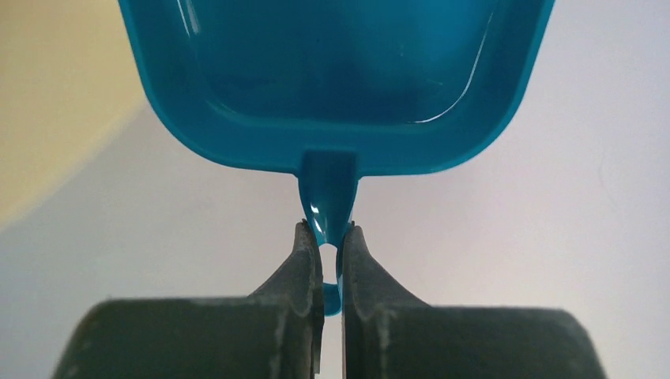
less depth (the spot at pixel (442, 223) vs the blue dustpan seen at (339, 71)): the blue dustpan seen at (339, 71)
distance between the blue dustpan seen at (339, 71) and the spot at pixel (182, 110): 5.8 cm
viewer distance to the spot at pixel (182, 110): 11.1 cm
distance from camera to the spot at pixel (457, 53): 12.4 cm
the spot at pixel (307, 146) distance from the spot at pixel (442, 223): 16.0 cm
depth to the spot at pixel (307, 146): 12.1 cm
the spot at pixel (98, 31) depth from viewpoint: 22.9 cm
